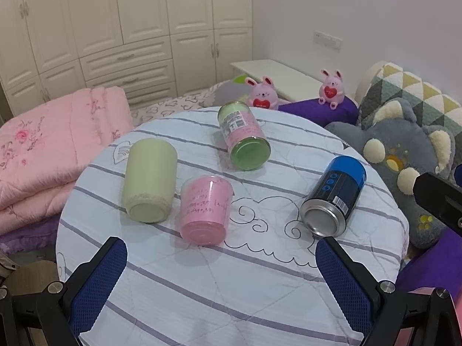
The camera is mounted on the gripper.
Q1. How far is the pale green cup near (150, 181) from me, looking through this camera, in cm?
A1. 28.4

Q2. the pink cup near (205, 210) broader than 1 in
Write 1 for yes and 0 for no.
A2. 1

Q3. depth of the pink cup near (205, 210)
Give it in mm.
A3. 252

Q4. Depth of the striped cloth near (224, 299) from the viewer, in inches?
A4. 8.7

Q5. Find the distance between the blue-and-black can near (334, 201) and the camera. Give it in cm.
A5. 24.0

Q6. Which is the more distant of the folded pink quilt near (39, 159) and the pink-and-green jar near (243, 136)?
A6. folded pink quilt

